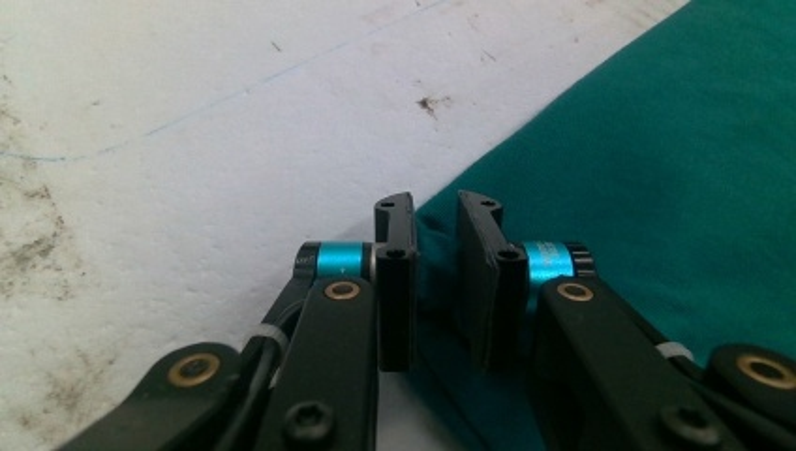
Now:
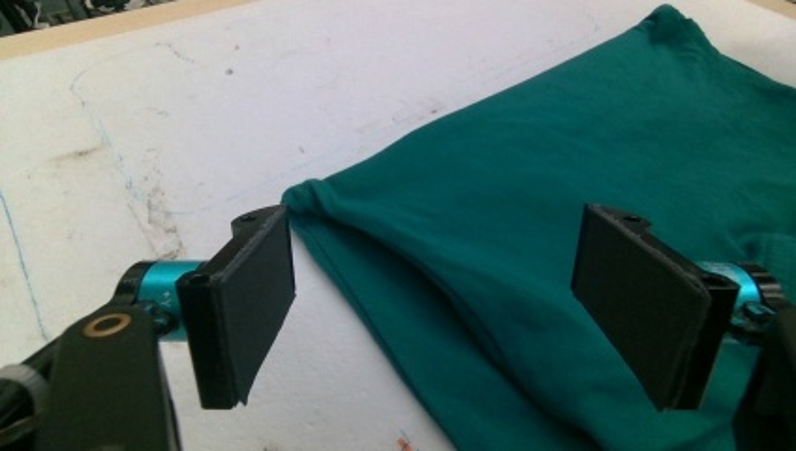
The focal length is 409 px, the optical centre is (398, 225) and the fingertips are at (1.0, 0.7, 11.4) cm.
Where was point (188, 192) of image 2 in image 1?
[70, 119]
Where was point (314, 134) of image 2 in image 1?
[295, 20]
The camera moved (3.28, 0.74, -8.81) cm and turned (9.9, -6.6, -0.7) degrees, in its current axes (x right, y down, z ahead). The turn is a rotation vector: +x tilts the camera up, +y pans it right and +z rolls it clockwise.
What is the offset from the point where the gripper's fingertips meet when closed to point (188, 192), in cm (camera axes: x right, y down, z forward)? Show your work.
Same point in image 1: (70, 119)
Lens distortion: small
With the camera's turn undone = (70, 119) rotated by (-9.9, 6.6, 0.7) degrees = (150, 194)
Shift in x = 150 − 188 = -38 px
Pixels from centre = 150 − 398 = -248 px
Depth = (focal length × move right − pixels from centre × move ahead) / shift = (409 × 3.28 − (-248) × (-8.81)) / (-38) = (1341.52 − 2184.88) / (-38) = -843.36 / (-38) = 22.2 cm
Right of the camera = (x − centre x) × depth / focal length = (188 − 398) × 22.2 / 409 = -11.4 cm
Down from the camera = (y − centre y) × depth / focal length = (192 − 225) × 22.2 / 409 = -1.8 cm
From the fingertips = (right, down, depth) − fingertips = (-11.4, -1.8, 22.2) − (1.0, 0.7, 11.4) = (-12.4, -2.5, 10.8) cm
Between the fingers? no
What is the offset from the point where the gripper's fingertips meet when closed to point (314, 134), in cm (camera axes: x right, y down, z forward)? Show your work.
Same point in image 1: (295, 20)
Lens distortion: small
With the camera's turn undone = (295, 20) rotated by (-9.9, 6.6, 0.7) degrees = (351, 105)
Shift in x = 351 − 314 = 37 px
Pixels from centre = 351 − 398 = -47 px
Depth = (focal length × move right − pixels from centre × move ahead) / shift = (409 × 3.28 − (-47) × (-8.81)) / 37 = (1341.52 − 414.07) / 37 = 927.45 / 37 = 25.1 cm
Right of the camera = (x − centre x) × depth / focal length = (314 − 398) × 25.1 / 409 = -5.2 cm
Down from the camera = (y − centre y) × depth / focal length = (134 − 225) × 25.1 / 409 = -5.6 cm
From the fingertips = (right, down, depth) − fingertips = (-5.2, -5.6, 25.1) − (1.0, 0.7, 11.4) = (-6.2, -6.3, 13.7) cm
Between the fingers? no
